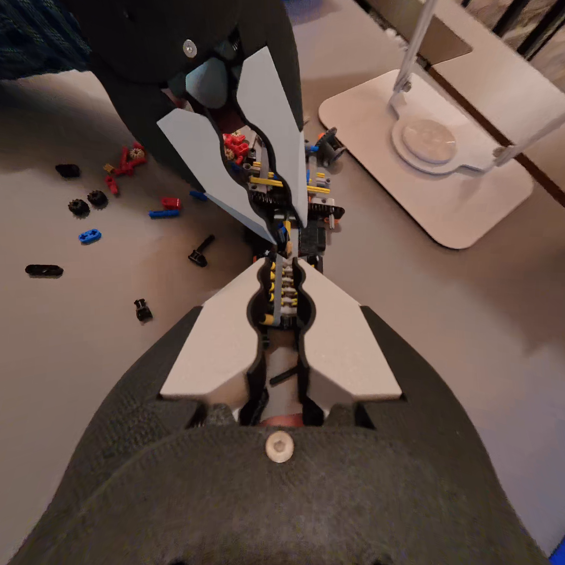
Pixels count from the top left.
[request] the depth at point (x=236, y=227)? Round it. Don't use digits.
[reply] Twenty-two centimetres.
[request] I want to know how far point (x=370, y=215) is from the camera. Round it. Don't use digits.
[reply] Twenty-four centimetres.
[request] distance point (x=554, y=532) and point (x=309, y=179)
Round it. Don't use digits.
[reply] Thirty-three centimetres.
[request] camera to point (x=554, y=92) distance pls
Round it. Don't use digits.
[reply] Thirty-four centimetres.
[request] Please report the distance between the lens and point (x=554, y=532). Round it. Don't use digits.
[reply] Seventeen centimetres.
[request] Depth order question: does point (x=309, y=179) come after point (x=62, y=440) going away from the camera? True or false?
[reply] True.
